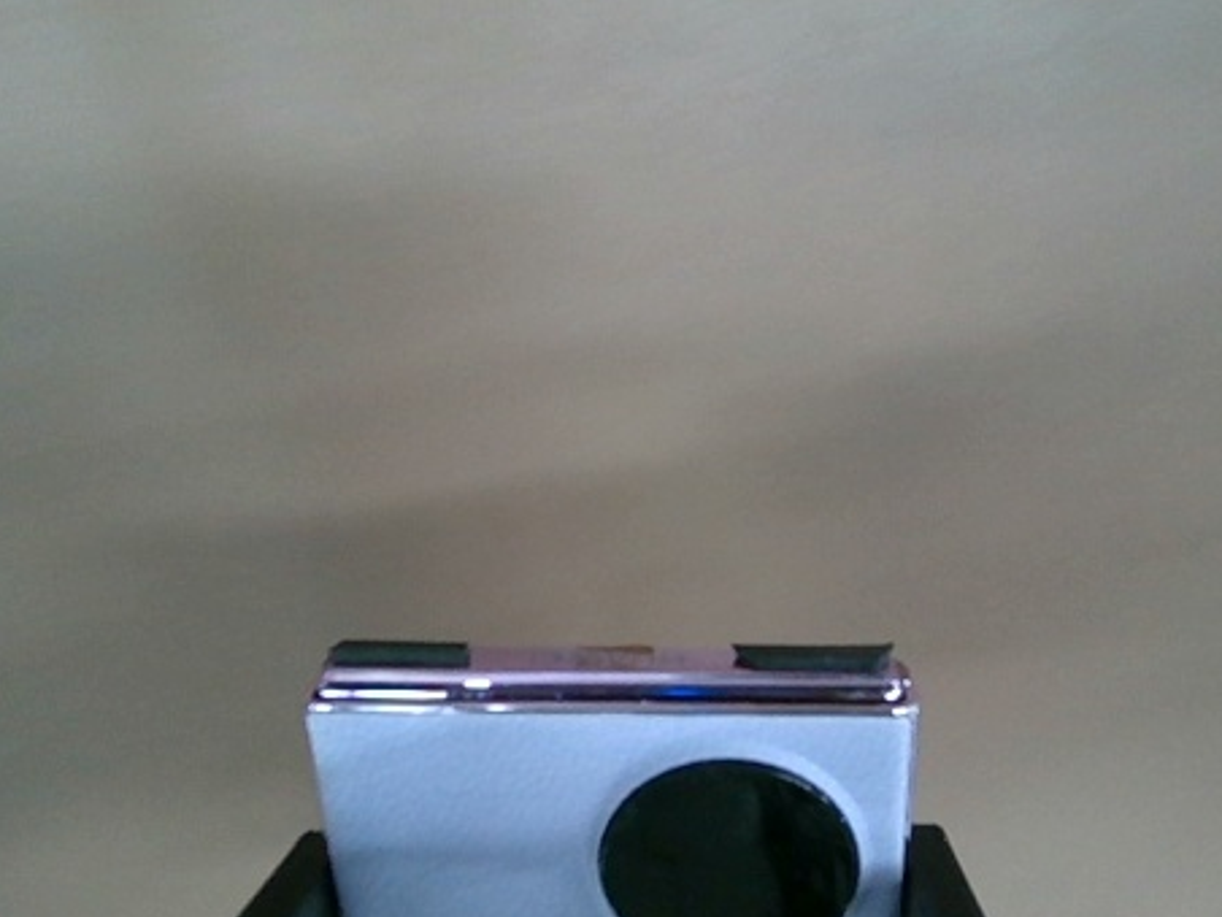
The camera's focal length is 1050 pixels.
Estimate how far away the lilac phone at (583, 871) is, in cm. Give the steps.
Physical size ≈ 7.3 cm
Opposite edges: (333, 871), (901, 871)
Apparent size = 901 − 333 = 568 px
Distance = focal length × physical size ÷ apparent size = 1050 × 7.3 ÷ 568 = 13.5 cm
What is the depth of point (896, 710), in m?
0.124
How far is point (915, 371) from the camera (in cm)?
26.9
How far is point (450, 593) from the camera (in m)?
0.263
